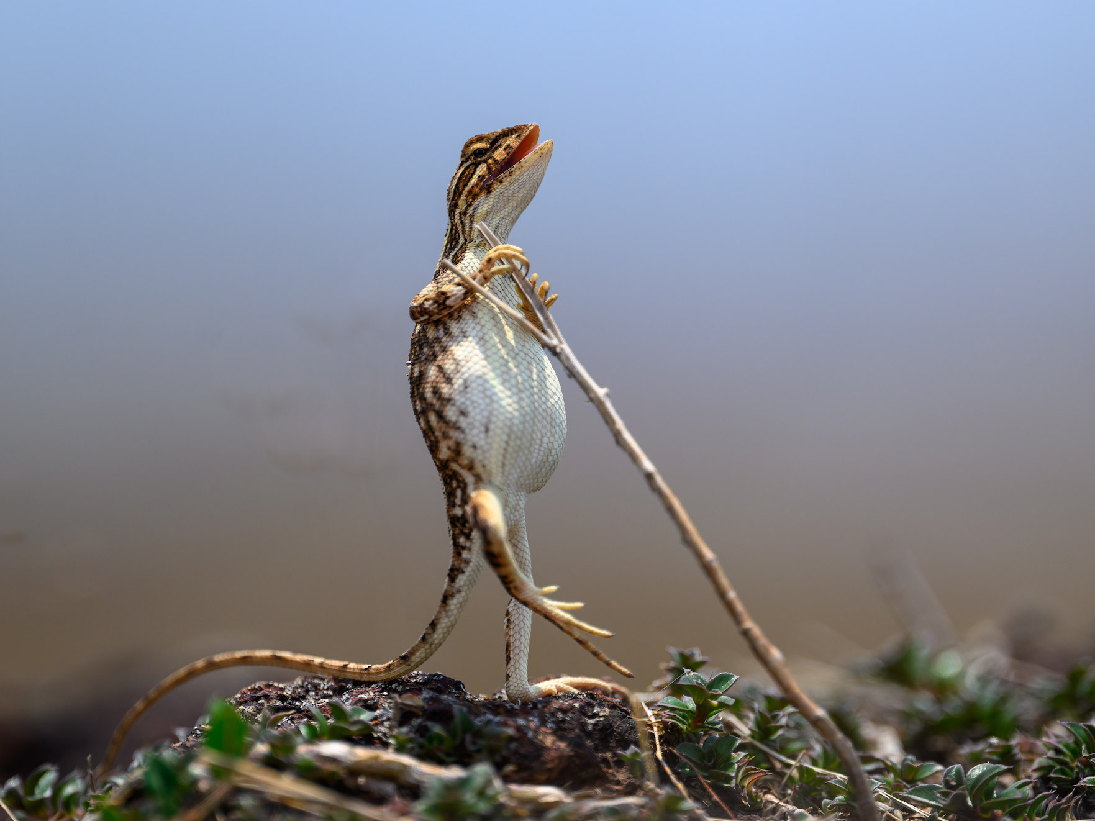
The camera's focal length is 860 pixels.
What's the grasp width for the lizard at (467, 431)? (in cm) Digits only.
2.3
